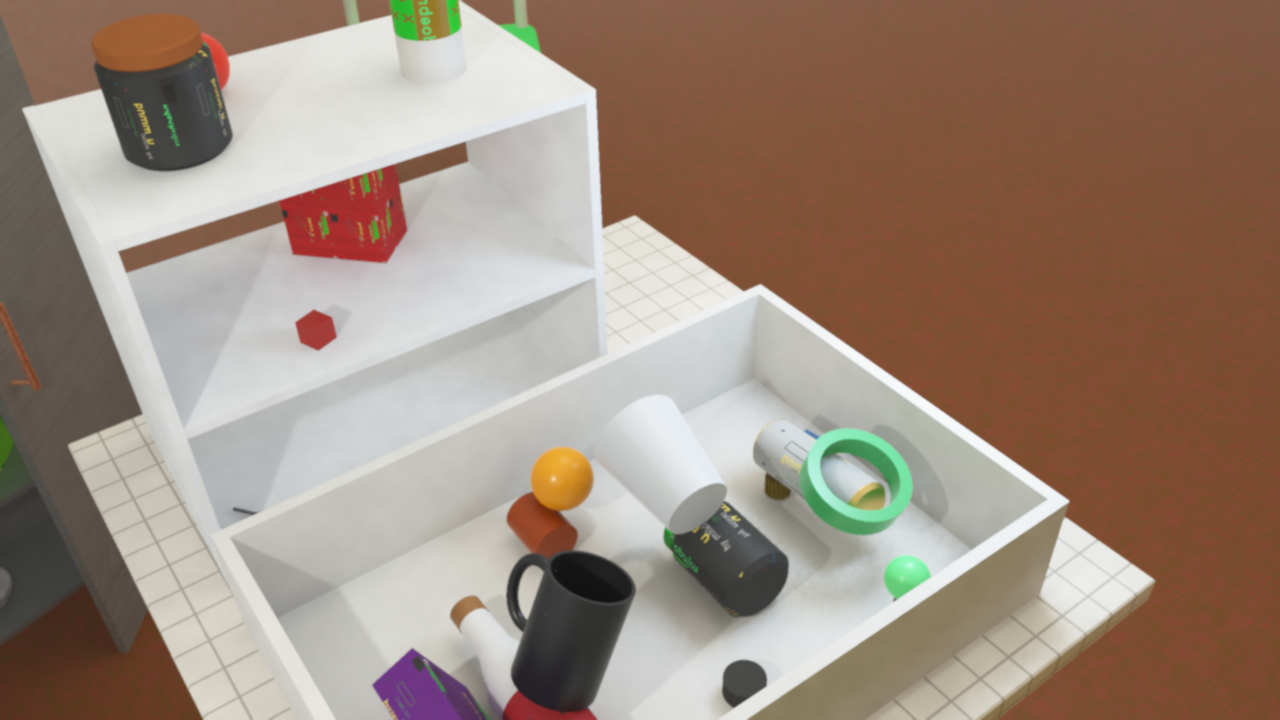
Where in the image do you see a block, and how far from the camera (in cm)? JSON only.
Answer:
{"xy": [316, 329], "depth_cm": 99.6}

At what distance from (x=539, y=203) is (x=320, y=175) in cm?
31.1

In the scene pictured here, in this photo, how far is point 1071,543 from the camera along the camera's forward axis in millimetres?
1071

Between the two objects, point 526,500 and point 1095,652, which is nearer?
point 526,500

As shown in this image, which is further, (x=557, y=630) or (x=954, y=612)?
(x=954, y=612)

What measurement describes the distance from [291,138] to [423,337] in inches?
8.20

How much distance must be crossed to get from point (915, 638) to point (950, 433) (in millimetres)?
208

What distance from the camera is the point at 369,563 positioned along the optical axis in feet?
3.447

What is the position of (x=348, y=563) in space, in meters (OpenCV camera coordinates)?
(-0.268, 0.187, 1.034)

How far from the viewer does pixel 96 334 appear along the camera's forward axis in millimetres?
1713

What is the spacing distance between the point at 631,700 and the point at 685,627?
88 mm

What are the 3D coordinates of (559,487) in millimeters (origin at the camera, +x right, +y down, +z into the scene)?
(-73, 116, 1024)

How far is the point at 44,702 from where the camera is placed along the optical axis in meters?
1.747

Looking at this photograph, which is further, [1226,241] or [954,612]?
[1226,241]

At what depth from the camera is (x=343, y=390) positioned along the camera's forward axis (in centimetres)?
125.3

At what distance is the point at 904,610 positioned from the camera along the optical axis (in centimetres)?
86.3

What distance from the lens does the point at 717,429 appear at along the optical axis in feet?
3.939

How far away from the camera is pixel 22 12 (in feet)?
13.038
